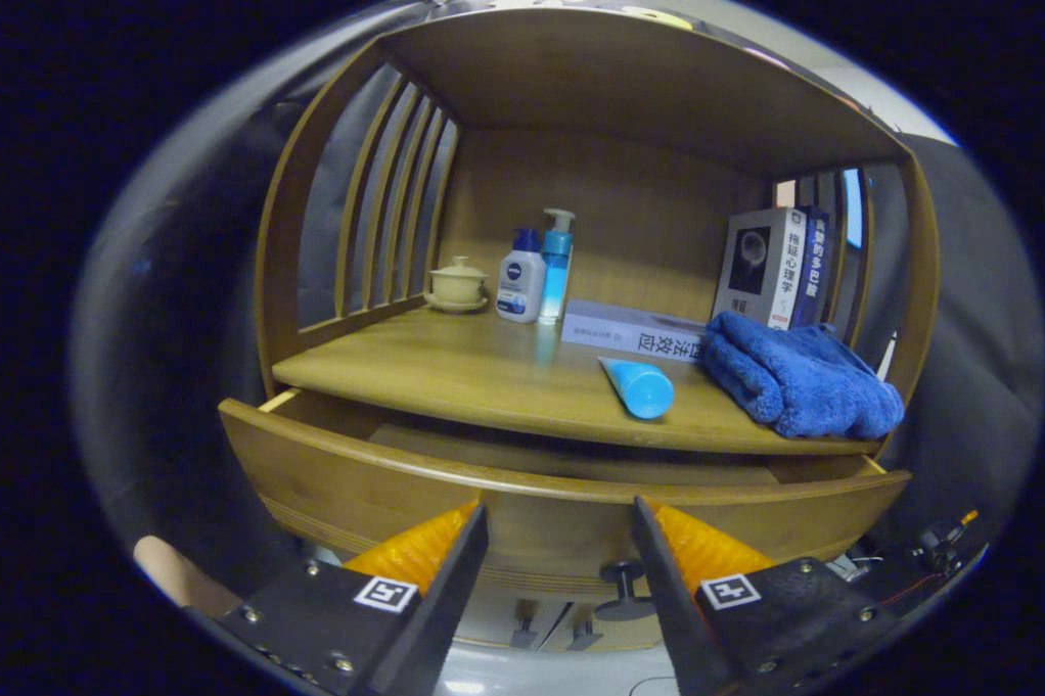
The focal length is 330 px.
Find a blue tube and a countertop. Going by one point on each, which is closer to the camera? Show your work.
Blue tube: at (638, 386), depth ≈ 19.6 cm
Countertop: at (476, 373), depth ≈ 23.5 cm
Depths: 19.6 < 23.5
Answer: blue tube
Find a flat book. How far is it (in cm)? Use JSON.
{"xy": [632, 331], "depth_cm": 36.2}
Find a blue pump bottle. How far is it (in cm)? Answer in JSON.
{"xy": [555, 264], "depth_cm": 42.2}
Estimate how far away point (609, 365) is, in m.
0.265
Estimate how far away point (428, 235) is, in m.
0.430
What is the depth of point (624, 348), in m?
0.368
